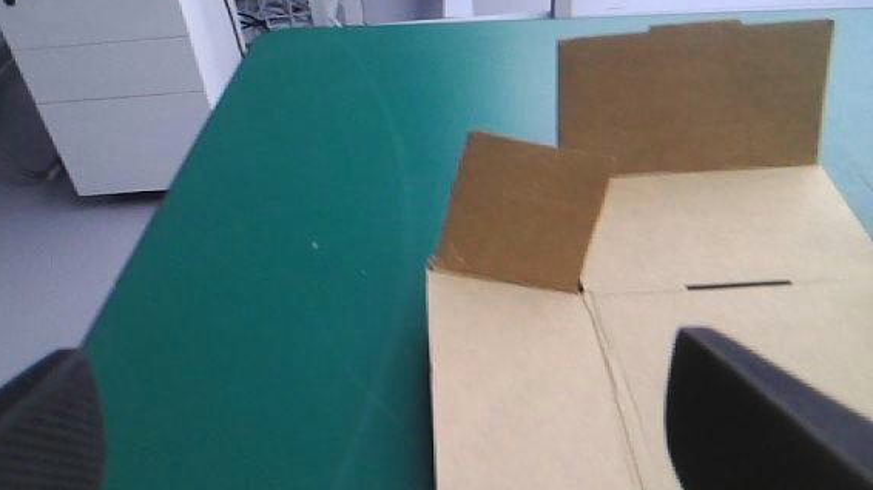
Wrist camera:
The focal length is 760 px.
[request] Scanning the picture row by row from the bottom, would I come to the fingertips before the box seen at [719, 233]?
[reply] yes
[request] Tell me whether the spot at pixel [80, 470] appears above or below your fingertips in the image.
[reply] below
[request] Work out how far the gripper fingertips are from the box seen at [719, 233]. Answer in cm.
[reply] 42.6
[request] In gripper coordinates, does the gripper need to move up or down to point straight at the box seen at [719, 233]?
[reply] down
